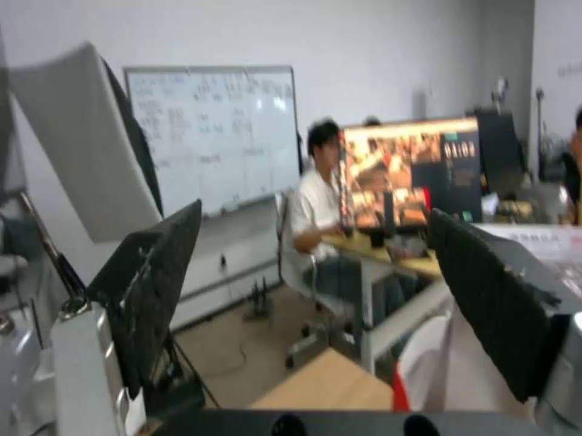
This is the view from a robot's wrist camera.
The range from the camera to the spot at (401,194) is 4.3 ft.
Along the camera's viewing axis, the spot at (311,111) is 11.2 ft out.
As the crow flies, the spot at (93,102) to the spot at (250,271) is 7.1 ft.
The distance from the camera to the spot at (38,32) is 6.9 ft.
The camera depth at the spot at (250,271) is 10.5 ft.
